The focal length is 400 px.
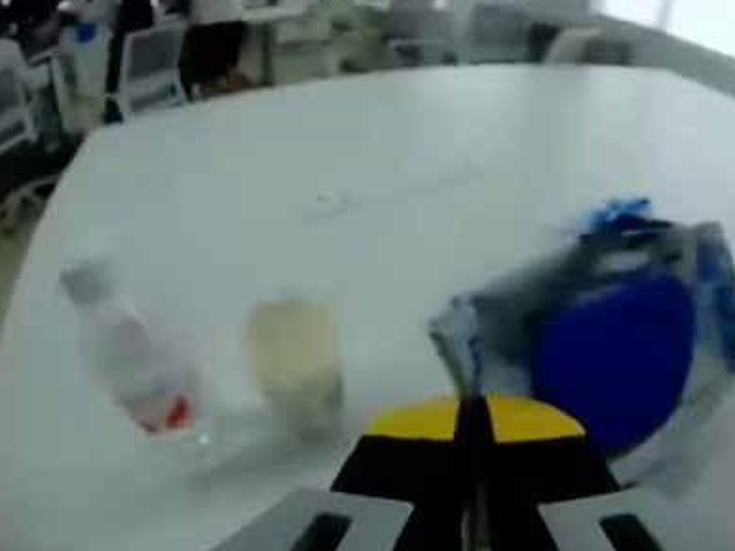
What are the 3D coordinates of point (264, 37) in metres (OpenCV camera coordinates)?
(-0.825, -1.617, 2.451)

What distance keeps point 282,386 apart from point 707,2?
103.43 inches

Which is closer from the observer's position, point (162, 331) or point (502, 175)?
point (162, 331)

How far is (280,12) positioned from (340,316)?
113.65 inches

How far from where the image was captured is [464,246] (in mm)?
421

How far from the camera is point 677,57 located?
5.207 ft

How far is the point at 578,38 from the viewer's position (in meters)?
1.121

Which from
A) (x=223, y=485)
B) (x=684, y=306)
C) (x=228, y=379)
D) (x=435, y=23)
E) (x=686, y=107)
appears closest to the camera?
(x=684, y=306)

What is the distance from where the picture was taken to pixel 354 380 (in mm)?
306

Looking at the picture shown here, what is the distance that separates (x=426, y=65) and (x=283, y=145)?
2.175m

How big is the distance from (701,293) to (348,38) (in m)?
3.252

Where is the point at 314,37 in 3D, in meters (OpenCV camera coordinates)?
(-0.458, -1.617, 2.463)

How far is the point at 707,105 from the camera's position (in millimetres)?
937

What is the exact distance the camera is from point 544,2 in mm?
2367

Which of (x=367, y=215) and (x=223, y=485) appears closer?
(x=223, y=485)

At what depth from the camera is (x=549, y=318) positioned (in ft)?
0.433

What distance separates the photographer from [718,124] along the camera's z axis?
0.777m

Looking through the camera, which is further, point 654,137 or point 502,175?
point 654,137

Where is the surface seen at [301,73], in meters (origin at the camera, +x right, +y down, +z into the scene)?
(-0.542, -1.403, 2.618)

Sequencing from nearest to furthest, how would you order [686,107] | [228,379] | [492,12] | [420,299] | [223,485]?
[223,485] < [228,379] < [420,299] < [686,107] < [492,12]

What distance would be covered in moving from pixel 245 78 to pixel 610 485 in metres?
2.890

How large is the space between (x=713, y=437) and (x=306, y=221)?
0.464m

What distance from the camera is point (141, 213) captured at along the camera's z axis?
1.650 ft
